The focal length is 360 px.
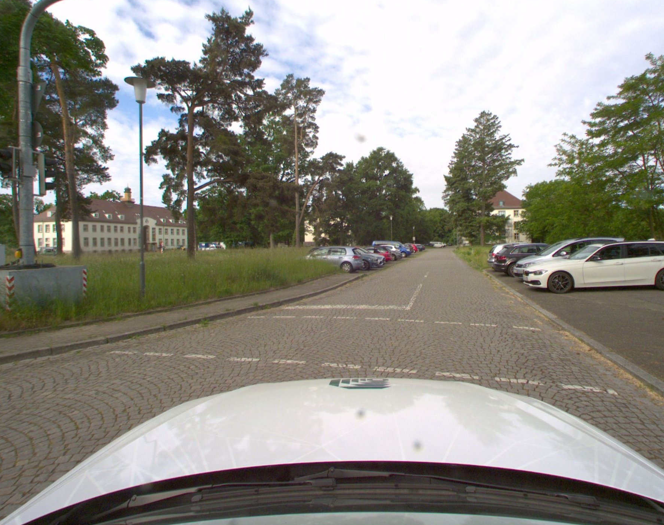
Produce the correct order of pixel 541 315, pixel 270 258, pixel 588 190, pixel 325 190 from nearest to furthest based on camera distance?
1. pixel 541 315
2. pixel 270 258
3. pixel 588 190
4. pixel 325 190

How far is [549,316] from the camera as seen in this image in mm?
7580

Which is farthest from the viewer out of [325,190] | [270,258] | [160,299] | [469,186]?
[469,186]

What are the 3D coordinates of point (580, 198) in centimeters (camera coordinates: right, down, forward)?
(1441, -366, 1993)

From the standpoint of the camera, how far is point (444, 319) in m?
7.45

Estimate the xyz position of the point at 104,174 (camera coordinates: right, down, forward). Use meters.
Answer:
(-31.14, -12.05, 51.26)

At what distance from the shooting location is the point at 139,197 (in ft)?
28.8

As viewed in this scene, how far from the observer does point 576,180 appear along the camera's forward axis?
17237mm

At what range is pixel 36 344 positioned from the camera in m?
6.32

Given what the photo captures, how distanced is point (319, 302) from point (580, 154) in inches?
696

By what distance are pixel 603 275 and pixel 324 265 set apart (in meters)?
11.4

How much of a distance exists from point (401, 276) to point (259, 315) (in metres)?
9.97

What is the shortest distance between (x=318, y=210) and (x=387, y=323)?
2583 inches

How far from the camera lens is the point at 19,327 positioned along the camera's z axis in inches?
276

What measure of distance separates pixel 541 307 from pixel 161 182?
6970 centimetres

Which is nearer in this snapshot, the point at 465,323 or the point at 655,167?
the point at 465,323

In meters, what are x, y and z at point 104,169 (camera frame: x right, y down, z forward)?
(-31.65, -13.00, 52.05)

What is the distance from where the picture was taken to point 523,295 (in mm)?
10682

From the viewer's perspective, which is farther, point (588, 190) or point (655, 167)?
point (588, 190)

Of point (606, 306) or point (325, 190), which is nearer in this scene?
point (606, 306)

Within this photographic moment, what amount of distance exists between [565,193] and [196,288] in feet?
62.6

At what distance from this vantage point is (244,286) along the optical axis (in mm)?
11337

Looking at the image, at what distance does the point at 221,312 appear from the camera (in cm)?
875
